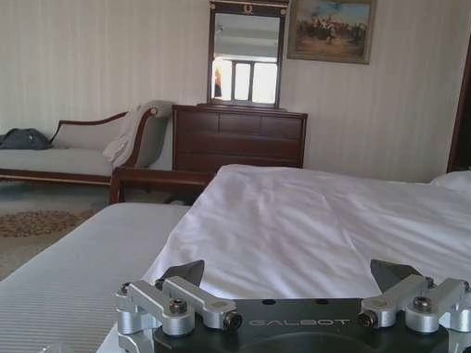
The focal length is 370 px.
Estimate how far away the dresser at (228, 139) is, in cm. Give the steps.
True size ≈ 113.0 cm
Edge pixels: (174, 137), (304, 142)
Size in pixels = √((304 − 174)² + (142 − 137)²) = 130 px
Depth = focal length × true size ÷ size in pixels = 370 × 113.0 ÷ 130 = 321.6 cm
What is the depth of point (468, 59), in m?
3.43
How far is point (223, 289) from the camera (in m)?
0.59
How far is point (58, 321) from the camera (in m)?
0.78
